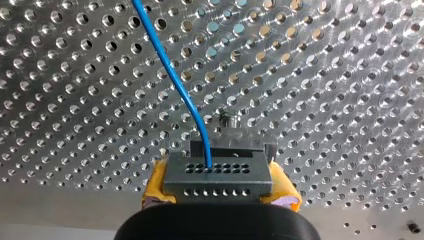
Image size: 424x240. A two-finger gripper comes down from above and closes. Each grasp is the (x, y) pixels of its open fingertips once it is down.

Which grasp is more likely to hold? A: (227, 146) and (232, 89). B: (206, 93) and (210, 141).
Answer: A

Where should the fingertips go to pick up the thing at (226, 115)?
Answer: [[229, 142], [231, 94]]

